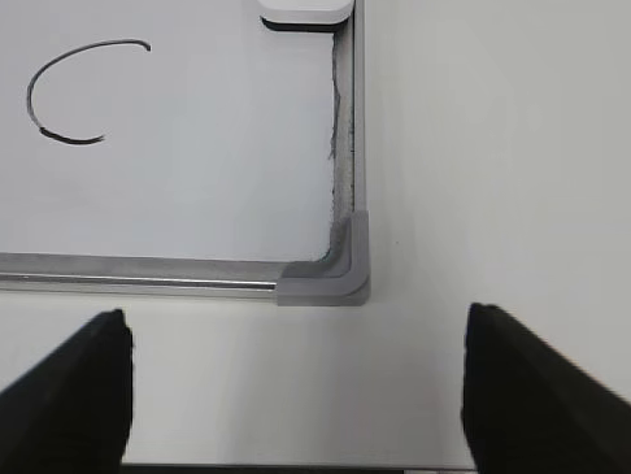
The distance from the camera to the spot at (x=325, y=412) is 29.4 centimetres.
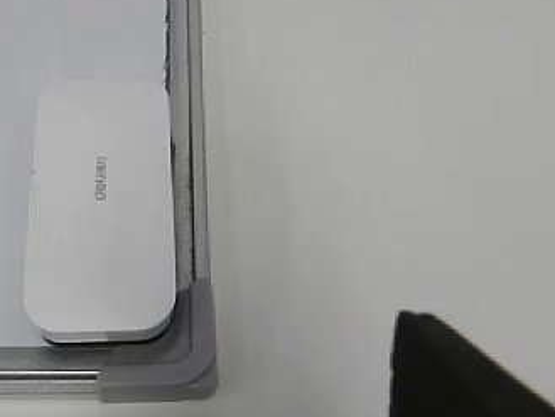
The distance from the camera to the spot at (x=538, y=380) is 34.6 centimetres.
